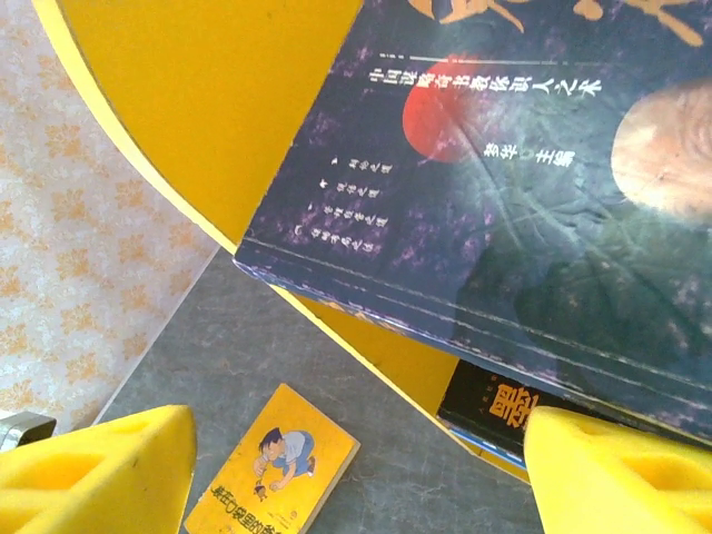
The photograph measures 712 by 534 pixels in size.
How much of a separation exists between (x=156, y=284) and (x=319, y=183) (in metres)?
0.78

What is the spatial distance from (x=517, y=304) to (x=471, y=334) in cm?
1.1

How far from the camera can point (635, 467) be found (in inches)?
2.78

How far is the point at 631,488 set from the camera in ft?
0.20

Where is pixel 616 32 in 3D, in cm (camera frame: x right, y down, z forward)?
(6.3, -5.7, 10.6)

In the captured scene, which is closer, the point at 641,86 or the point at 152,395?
the point at 641,86

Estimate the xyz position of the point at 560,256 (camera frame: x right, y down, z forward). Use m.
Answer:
(0.041, -0.001, 0.090)

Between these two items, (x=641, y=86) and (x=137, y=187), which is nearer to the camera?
(x=641, y=86)

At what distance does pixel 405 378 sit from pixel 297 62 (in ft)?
0.61

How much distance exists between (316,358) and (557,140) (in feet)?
1.75

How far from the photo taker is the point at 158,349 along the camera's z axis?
73.6 centimetres

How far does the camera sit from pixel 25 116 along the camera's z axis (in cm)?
59.3

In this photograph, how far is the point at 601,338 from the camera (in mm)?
80

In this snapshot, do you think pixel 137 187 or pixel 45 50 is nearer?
pixel 45 50

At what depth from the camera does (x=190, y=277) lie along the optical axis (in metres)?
0.86

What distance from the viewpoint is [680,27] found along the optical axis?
0.10 meters

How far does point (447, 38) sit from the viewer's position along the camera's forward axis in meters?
0.13

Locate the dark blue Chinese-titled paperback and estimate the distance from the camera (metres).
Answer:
[534,167], 0.101 metres
